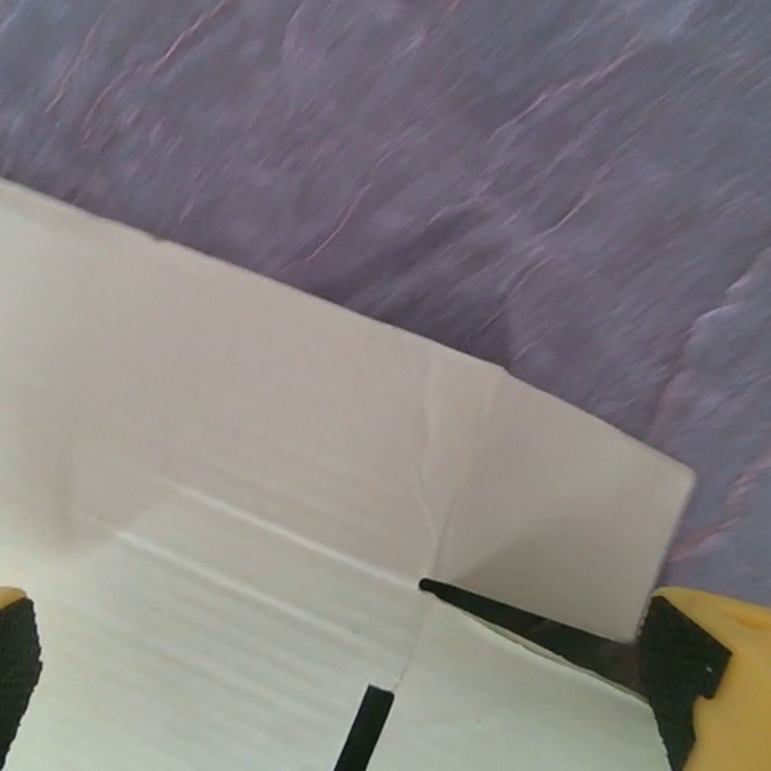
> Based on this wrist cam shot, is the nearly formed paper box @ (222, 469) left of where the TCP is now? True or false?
true
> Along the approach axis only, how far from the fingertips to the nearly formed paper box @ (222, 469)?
about 0.040 meters
